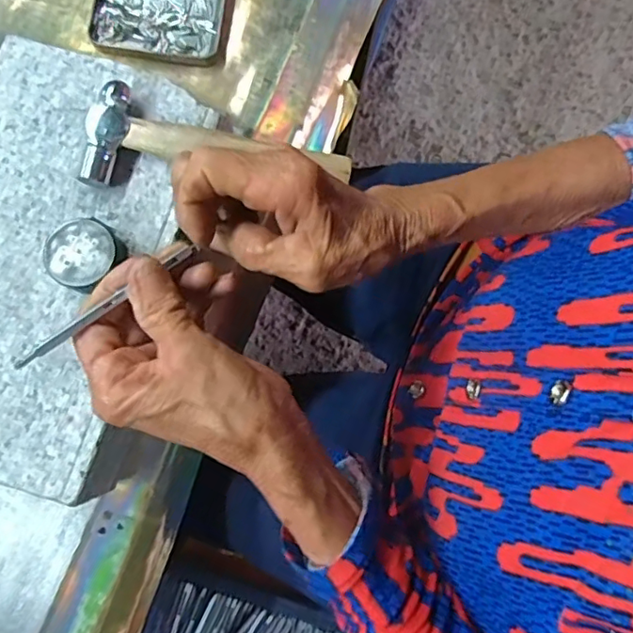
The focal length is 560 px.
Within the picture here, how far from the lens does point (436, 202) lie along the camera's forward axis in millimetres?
291

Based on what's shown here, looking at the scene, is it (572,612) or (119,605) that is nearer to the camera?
(572,612)

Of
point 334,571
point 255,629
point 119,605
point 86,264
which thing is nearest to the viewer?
point 334,571

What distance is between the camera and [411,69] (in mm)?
1012

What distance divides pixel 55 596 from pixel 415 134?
0.869m

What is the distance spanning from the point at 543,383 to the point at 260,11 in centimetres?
35.2

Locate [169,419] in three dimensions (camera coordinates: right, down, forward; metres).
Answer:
(-0.062, 0.044, 0.242)

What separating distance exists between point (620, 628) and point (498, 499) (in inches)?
2.74

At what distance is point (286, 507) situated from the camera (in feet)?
0.829

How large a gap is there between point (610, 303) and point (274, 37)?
1.057 ft

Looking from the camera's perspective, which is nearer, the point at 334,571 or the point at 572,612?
the point at 572,612

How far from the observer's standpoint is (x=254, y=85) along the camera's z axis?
42.0 cm

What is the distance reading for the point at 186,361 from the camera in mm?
237

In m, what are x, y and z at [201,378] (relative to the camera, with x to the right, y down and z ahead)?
(-0.048, 0.026, 0.239)

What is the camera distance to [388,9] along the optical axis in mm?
1028

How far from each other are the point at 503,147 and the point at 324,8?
2.123 ft

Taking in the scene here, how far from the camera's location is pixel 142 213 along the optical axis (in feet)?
1.066

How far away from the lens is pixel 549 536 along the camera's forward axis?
0.229 meters

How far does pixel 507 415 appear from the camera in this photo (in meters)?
0.277

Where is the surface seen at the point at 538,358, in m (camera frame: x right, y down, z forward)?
(0.107, 0.020, 0.272)

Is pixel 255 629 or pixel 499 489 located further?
pixel 255 629

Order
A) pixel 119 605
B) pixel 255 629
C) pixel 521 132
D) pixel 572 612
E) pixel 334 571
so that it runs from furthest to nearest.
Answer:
pixel 521 132 → pixel 255 629 → pixel 119 605 → pixel 334 571 → pixel 572 612

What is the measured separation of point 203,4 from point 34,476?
35.6 cm
